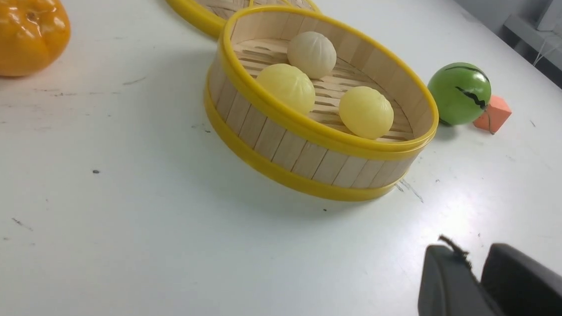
**What distance is there between the spot at pixel (x=260, y=143) and the spot at pixel (x=492, y=260)?
A) 0.27 m
B) 0.59 m**
A

**the spot at pixel (x=278, y=115) further than 0.68 m from cam
A) No
B) Yes**
A

**Quick check: how far is the spot at pixel (x=278, y=115) from the spot at pixel (x=161, y=190)?
A) 0.05 m
B) 0.10 m
C) 0.03 m
D) 0.21 m**
B

**What depth does the camera see the spot at pixel (x=91, y=101) at?
A) 0.17 m
B) 0.04 m
C) 0.08 m
D) 0.37 m**
D

**Depth of the spot at pixel (x=154, y=95) from the viewer?
A) 1.04 m
B) 0.65 m
C) 0.25 m
D) 0.40 m**
D

**Q: distance between the spot at pixel (x=434, y=108) and the spot at pixel (x=154, y=95)?
A) 0.13 m
B) 0.26 m**
B

**Need depth of the spot at pixel (x=434, y=108) from the camera.
A) 0.92 m
B) 0.21 m
C) 0.44 m**
C

